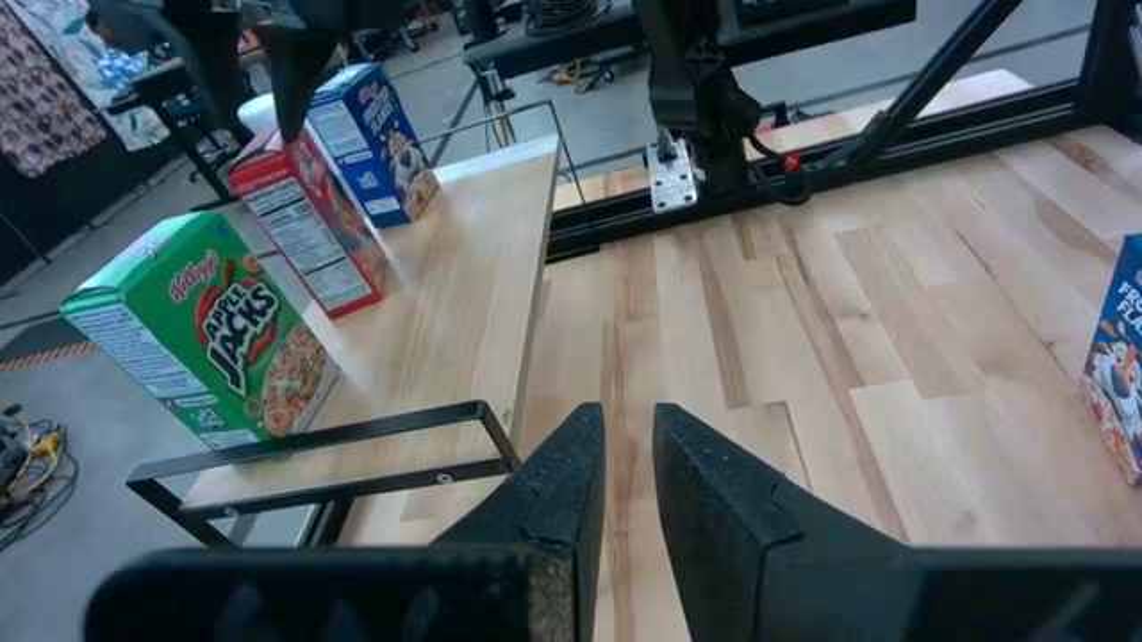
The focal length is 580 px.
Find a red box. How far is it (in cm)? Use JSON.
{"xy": [288, 186], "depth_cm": 36.4}
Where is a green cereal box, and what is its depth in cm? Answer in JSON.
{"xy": [184, 312], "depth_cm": 27.3}
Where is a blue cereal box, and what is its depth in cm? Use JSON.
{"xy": [359, 123], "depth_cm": 46.3}
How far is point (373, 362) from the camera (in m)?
0.37
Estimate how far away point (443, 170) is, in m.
0.59
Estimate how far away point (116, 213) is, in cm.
483.5
